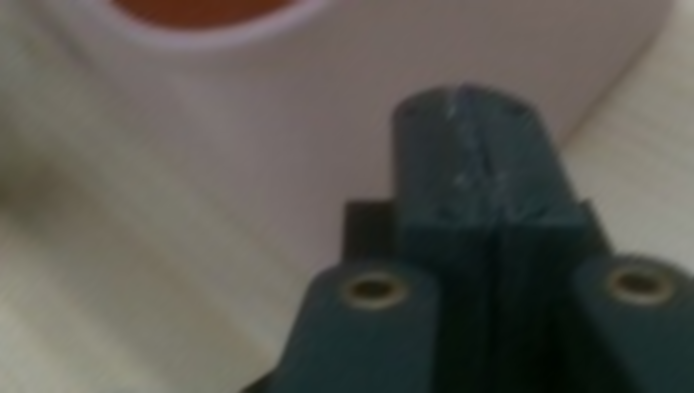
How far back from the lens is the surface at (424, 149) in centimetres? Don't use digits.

nine centimetres

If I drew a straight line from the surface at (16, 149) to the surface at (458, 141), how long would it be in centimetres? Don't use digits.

twenty-three centimetres

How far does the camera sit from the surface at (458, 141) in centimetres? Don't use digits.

nine centimetres

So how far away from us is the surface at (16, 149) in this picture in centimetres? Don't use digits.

twenty-eight centimetres

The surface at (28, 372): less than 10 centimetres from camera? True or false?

false

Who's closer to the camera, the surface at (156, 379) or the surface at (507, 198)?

the surface at (507, 198)

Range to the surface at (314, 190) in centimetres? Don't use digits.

fifteen centimetres

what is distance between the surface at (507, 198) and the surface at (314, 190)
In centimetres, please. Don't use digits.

eight centimetres

